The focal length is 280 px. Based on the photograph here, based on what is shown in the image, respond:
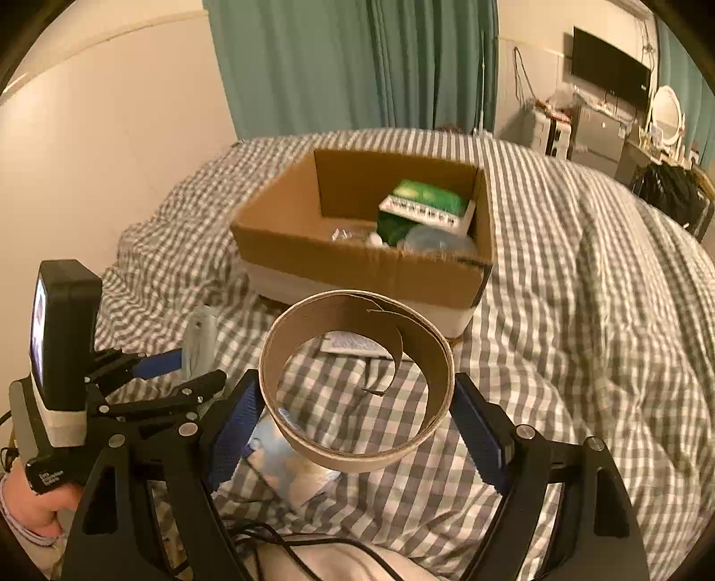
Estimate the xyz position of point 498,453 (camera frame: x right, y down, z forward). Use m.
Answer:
(0.041, 0.044, 0.062)

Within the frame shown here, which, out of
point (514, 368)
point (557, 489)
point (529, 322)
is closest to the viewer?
point (557, 489)

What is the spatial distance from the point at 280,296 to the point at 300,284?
0.040 meters

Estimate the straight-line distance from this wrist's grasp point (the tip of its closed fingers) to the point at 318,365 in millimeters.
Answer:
124

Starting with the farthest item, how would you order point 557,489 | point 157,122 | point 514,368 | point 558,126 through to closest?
point 558,126 → point 157,122 → point 514,368 → point 557,489

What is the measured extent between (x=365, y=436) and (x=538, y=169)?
55.8cm

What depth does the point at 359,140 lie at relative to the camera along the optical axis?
1.849 feet

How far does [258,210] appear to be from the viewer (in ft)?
0.817

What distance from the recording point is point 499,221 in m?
0.355

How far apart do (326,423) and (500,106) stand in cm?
229.3

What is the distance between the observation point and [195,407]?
144mm

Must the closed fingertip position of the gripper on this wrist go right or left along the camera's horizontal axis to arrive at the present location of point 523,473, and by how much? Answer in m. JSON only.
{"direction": "right", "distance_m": 0.042}

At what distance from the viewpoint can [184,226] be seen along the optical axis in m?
0.408

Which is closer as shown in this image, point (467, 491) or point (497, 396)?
point (467, 491)

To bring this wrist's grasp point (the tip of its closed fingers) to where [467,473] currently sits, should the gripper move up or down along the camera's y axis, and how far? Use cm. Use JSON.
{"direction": "down", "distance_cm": 8.4}

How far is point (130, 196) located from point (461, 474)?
2.319 ft

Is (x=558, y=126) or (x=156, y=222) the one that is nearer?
(x=156, y=222)

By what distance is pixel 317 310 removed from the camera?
0.422 ft

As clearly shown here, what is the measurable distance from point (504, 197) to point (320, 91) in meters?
1.169

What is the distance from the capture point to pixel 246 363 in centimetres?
25.7

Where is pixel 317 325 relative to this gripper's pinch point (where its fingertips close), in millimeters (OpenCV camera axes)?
(-20, -24, 7)

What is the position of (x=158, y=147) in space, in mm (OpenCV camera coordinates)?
(-461, -354, 444)

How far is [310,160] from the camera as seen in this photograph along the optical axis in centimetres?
31.8

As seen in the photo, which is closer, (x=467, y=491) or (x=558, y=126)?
(x=467, y=491)

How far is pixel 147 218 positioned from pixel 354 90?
59.55 inches

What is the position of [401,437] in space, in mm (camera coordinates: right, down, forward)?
(33, 102, 184)

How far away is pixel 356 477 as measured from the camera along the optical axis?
0.577 feet
